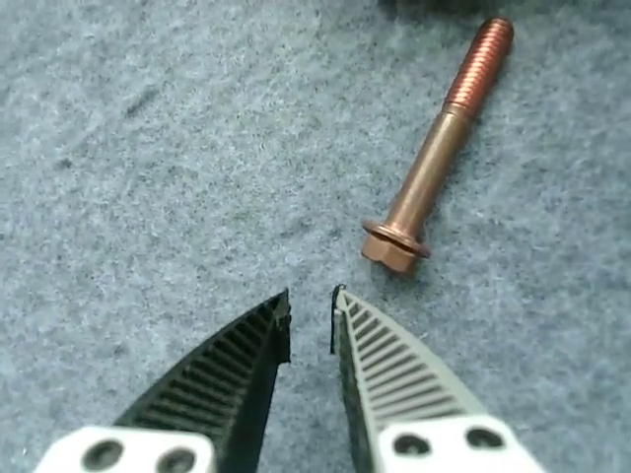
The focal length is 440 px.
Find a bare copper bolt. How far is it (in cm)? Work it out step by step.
Pixel: (435, 162)
Edges: (385, 265), (481, 26)
Apparent size = sqrt((481 - 385)^2 + (265 - 26)^2) = 258 px
True size: about 7.2 cm
Depth = focal length * true size / apparent size = 440 * 7.2 / 258 = 12.3 cm
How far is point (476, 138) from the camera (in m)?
0.13
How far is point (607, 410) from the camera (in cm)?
11.7
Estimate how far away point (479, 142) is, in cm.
12.7
